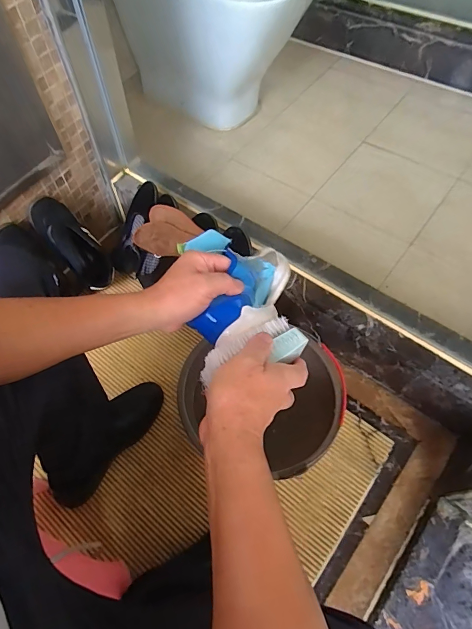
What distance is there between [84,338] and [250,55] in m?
1.065

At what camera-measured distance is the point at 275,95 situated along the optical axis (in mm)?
1402

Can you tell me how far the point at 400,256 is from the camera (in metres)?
1.045

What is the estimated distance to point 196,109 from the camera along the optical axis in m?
1.310

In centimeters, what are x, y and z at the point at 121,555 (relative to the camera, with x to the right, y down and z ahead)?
(-21.4, 44.4, 66.1)

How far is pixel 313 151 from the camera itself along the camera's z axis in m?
1.252

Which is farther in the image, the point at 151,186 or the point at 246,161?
the point at 246,161

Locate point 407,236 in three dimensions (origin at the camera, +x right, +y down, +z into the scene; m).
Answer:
(0.446, -0.205, 1.081)

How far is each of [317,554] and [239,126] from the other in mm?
1270

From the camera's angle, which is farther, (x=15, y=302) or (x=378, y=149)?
(x=378, y=149)

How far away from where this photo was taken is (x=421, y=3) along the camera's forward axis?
141.2 centimetres

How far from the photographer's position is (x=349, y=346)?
85.0 centimetres

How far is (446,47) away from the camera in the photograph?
4.532 ft

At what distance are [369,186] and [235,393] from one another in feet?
3.409

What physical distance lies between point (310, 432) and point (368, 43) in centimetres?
151.0

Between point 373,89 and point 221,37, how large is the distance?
0.636m

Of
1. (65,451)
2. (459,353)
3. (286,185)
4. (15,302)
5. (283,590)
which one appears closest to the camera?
(283,590)

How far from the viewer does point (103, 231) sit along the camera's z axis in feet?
3.580

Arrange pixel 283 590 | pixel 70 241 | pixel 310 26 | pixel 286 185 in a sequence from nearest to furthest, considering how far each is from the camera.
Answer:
pixel 283 590
pixel 70 241
pixel 286 185
pixel 310 26

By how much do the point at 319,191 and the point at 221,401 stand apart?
0.983 m

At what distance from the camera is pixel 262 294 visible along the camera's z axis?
525 mm

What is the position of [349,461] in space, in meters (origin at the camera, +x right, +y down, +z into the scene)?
(0.216, 0.291, 0.769)

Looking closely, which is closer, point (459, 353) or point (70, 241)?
point (459, 353)
